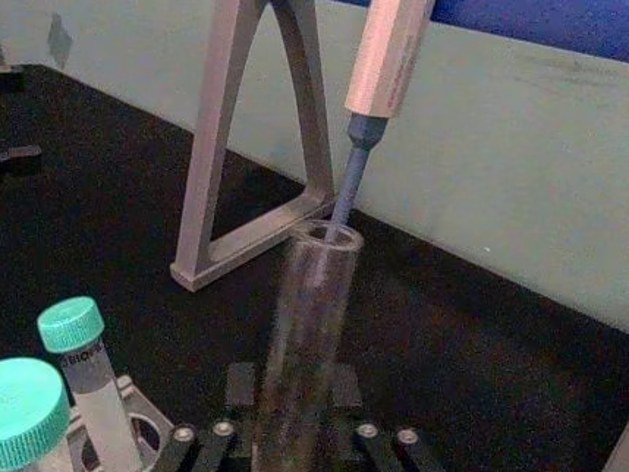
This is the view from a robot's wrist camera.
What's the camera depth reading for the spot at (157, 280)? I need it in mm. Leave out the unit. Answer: 412
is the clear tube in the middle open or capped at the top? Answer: it's open at the top.
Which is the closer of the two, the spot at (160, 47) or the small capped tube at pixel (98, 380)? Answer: small capped tube at pixel (98, 380)
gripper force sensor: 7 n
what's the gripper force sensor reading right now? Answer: 7 n
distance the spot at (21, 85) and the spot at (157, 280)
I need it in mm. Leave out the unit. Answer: 163
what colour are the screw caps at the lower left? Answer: the caps are teal green.
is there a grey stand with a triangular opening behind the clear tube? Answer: yes, there's a grey stand with a triangular opening behind it.
